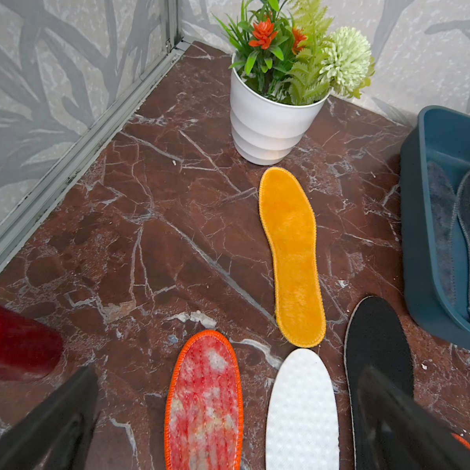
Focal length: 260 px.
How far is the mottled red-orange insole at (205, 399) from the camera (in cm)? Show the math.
Real span: about 7.1 cm
Endpoints: (167, 399), (241, 399)
Apparent span = 241 - 167 = 74 px
Distance = focal length * real span / apparent span = 260 * 7.1 / 74 = 24.9 cm
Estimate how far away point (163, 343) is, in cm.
27.7
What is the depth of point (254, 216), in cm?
36.3
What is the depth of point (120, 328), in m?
0.28
